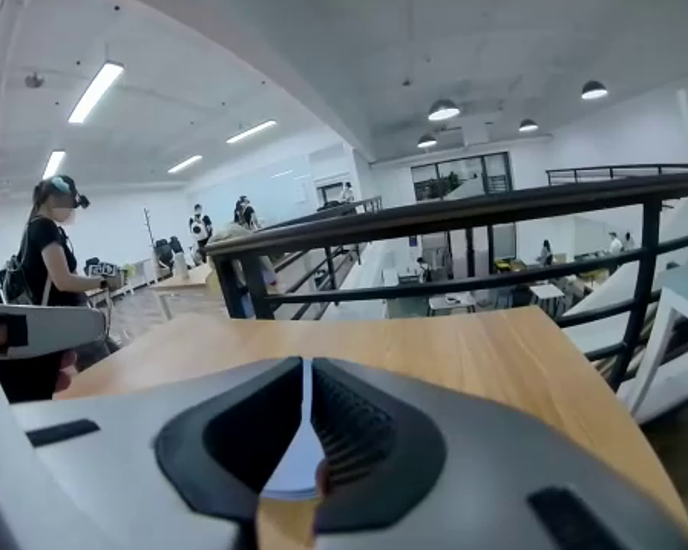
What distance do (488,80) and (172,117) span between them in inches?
249.84

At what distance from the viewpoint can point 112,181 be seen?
350.0 centimetres

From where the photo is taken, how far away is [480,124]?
15.246 ft

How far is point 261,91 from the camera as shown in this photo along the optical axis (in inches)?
132.35

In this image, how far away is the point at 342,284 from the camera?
8.185 feet

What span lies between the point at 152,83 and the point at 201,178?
3.23 meters

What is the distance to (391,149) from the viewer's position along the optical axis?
5.73 metres

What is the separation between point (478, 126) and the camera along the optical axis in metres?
4.67

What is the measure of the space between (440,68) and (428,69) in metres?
0.23

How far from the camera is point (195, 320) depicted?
73.7 cm

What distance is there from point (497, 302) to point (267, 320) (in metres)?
5.75

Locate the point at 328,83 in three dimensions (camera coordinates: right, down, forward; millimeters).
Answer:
(-111, -2213, 2154)

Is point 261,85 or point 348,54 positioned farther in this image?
point 261,85

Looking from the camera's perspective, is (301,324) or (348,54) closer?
(301,324)

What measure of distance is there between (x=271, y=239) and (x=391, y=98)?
15.715ft

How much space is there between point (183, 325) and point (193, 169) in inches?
243.19

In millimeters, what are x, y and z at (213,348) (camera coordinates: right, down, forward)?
(-344, 208, 557)

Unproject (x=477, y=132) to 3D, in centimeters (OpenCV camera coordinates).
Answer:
(339.6, -335.8, 475.3)

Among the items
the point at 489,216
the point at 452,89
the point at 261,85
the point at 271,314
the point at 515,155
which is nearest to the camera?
the point at 489,216

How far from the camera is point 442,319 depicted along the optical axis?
54.4 cm

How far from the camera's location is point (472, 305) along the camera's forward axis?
5.07 m

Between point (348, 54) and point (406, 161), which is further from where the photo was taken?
point (406, 161)

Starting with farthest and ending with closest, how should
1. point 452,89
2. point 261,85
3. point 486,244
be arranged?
point 486,244, point 452,89, point 261,85
